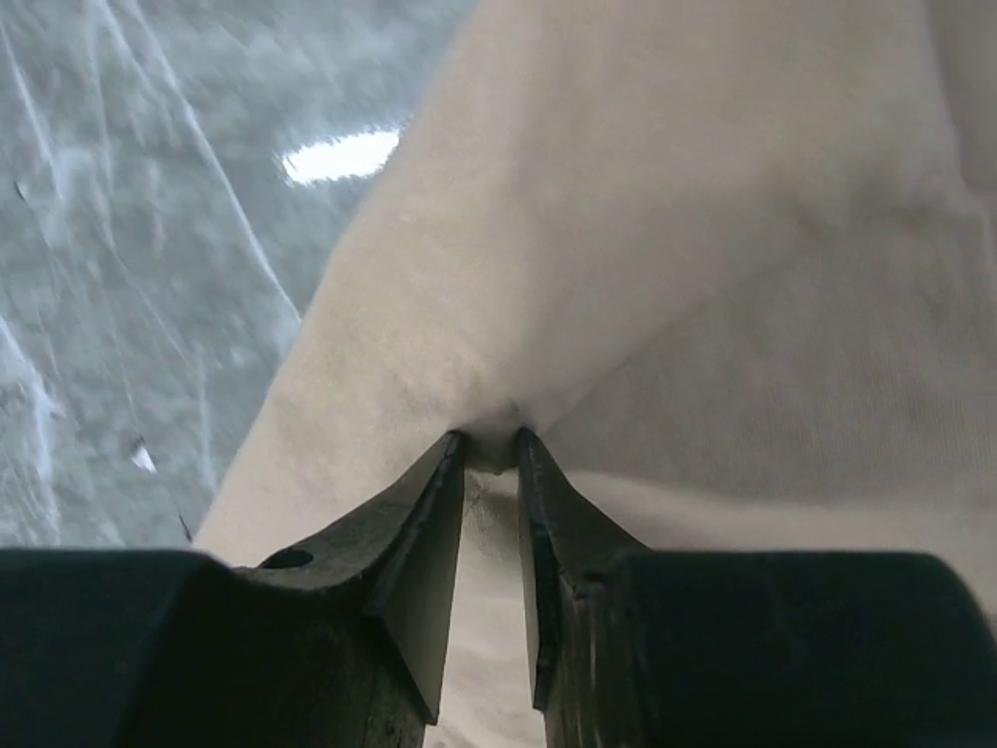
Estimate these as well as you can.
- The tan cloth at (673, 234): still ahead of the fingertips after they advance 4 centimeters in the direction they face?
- No
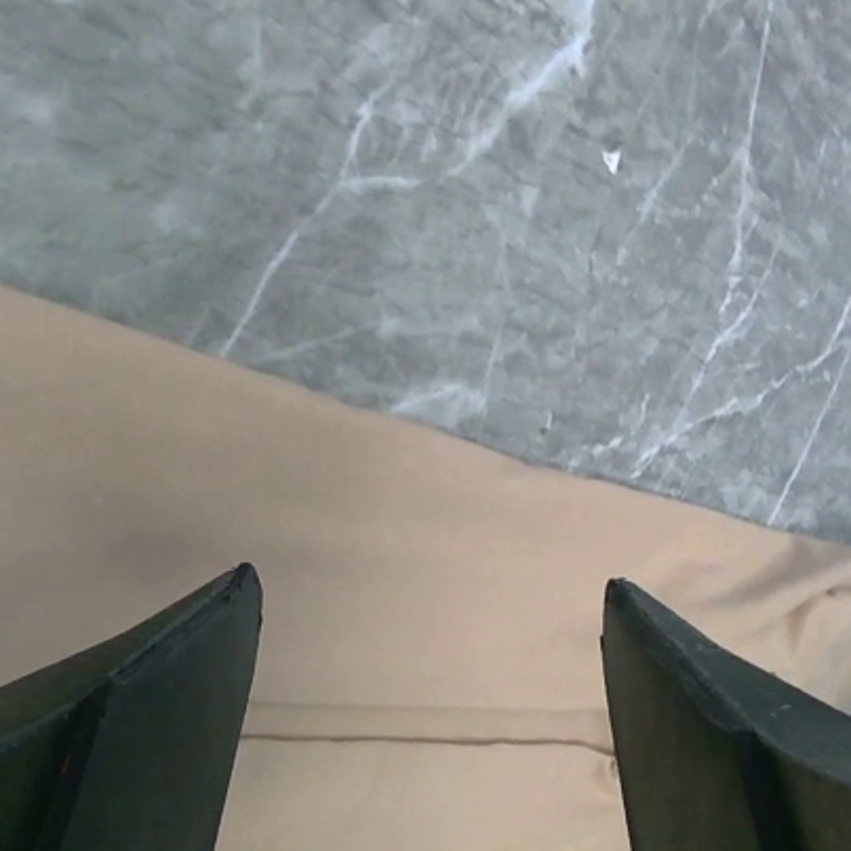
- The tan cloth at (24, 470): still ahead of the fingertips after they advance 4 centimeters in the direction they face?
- Yes
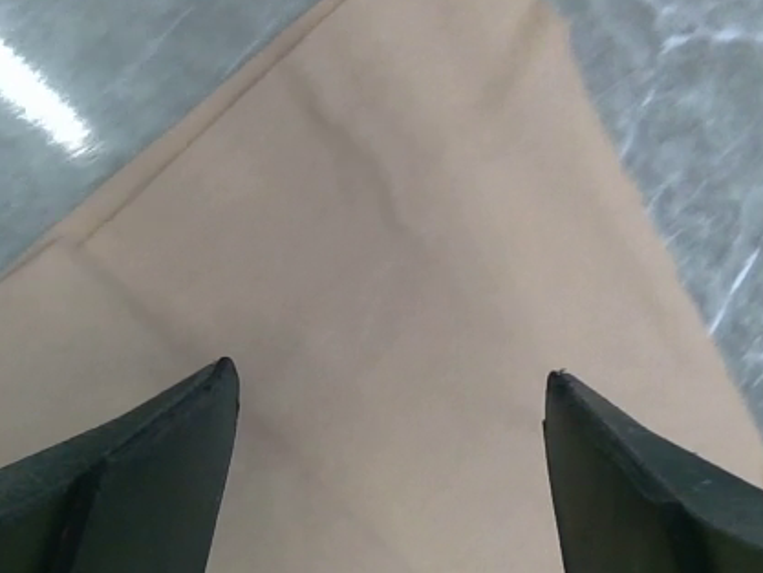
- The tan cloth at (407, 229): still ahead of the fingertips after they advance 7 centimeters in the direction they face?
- Yes
